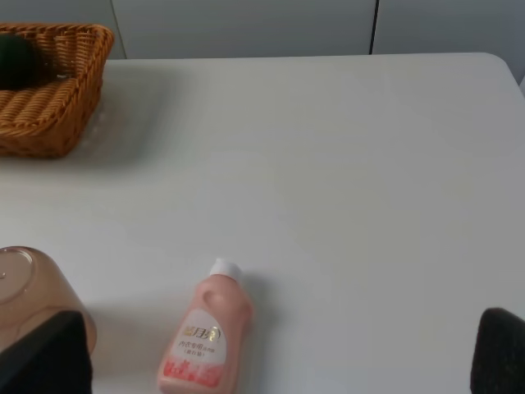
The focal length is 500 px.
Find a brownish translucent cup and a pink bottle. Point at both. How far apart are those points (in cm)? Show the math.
Brownish translucent cup: at (35, 290), depth ≈ 31.0 cm
Pink bottle: at (199, 364), depth ≈ 33.1 cm
Difference in the image plane ≈ 11.1 cm
Depth difference = 33.1 − 31.0 = 2.1 cm
Straight-line distance = √(difference in the image plane² + depth difference²) = √(11.1² + 2.1²) = 11.3 cm
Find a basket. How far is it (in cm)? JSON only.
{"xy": [52, 116], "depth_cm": 47.9}
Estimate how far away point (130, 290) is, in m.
0.421
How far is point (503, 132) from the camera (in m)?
0.551
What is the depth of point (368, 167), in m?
0.517
